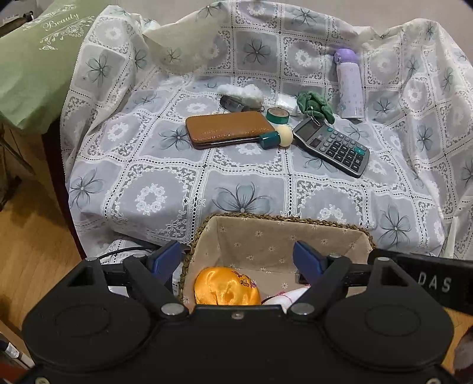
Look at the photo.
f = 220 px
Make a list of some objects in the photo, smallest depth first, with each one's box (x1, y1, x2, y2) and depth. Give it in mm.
- orange satin pouch: [194, 267, 261, 305]; 199 mm
- fabric-lined wicker basket: [179, 213, 375, 310]; 276 mm
- brown leather wallet: [185, 111, 274, 149]; 341 mm
- white cotton ball: [274, 125, 293, 147]; 344 mm
- gray calculator: [293, 117, 370, 178]; 355 mm
- green fabric scrunchie: [297, 91, 335, 124]; 410 mm
- green tape roll: [266, 107, 289, 125]; 414 mm
- white cotton ball: [217, 84, 264, 109]; 420 mm
- purple water bottle: [334, 48, 364, 119]; 450 mm

